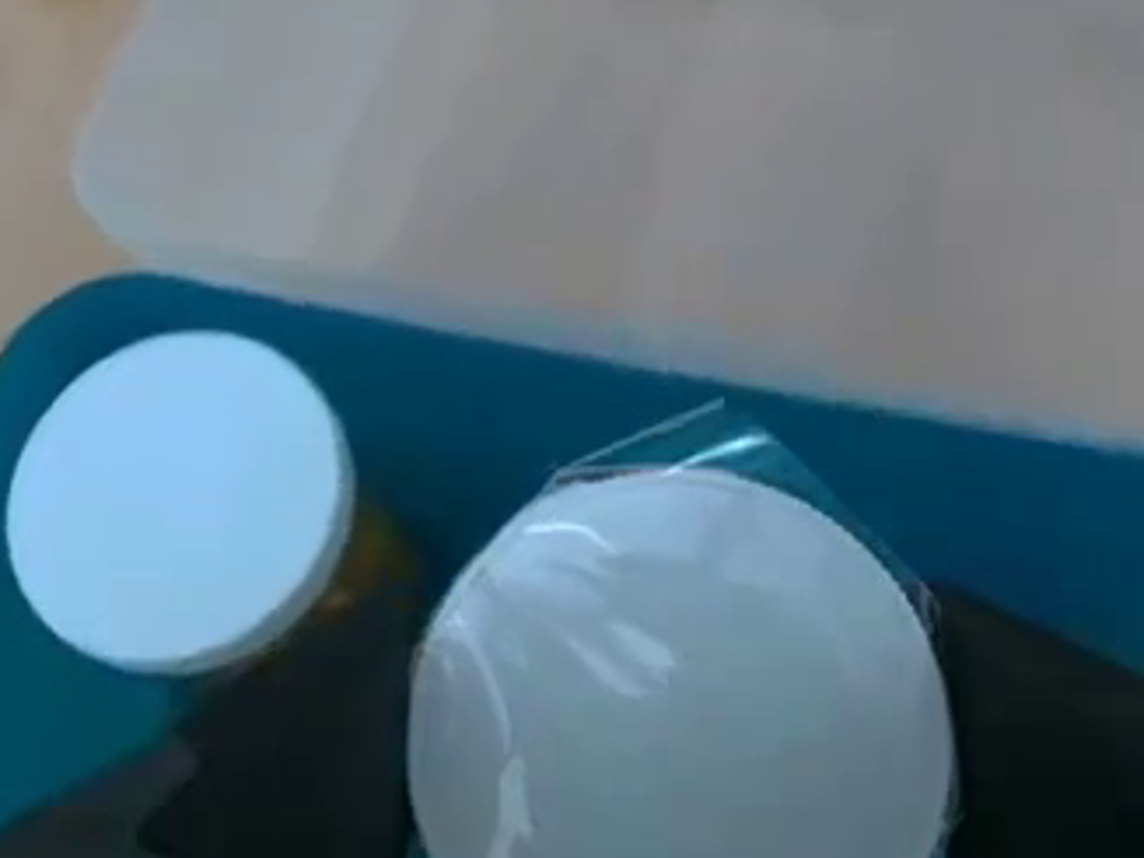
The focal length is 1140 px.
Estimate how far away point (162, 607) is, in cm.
13.7
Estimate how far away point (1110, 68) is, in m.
0.233
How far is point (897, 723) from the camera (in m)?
0.091
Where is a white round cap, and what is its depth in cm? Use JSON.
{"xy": [180, 513], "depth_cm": 14.1}
